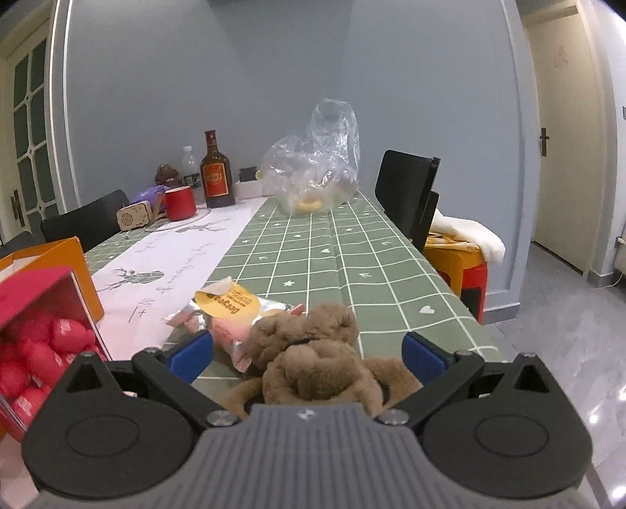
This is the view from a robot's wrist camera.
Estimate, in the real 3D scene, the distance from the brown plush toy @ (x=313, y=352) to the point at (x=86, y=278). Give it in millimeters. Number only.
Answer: 323
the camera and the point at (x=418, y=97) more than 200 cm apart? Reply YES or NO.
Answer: NO
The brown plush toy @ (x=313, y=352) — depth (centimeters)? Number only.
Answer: 16.1
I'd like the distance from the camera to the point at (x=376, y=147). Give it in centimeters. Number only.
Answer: 101.9
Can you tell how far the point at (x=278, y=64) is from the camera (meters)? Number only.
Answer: 0.880
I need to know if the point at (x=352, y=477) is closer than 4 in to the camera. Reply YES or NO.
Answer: YES
